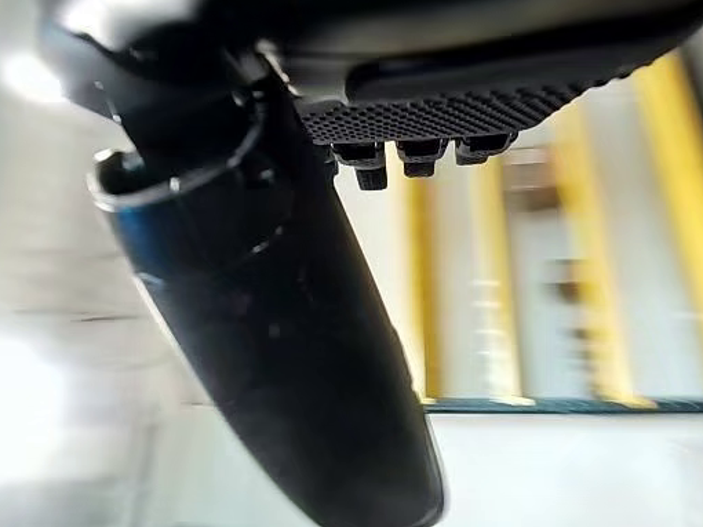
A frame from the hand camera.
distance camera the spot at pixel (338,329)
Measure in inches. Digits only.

2.4

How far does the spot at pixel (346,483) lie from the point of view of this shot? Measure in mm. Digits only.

74

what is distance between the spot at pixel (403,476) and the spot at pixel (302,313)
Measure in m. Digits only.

0.042

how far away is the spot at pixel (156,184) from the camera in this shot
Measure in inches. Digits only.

2.1

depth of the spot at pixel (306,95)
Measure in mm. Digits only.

57

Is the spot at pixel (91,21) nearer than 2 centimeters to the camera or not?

nope

